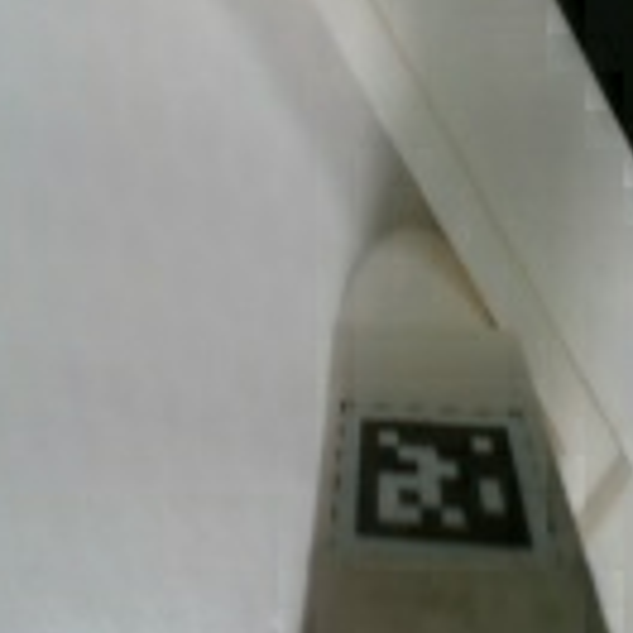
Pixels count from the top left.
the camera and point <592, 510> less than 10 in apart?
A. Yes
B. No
A. Yes
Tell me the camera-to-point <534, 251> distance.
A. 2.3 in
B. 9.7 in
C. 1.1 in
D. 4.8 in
D. 4.8 in
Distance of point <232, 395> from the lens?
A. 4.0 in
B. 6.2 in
B. 6.2 in
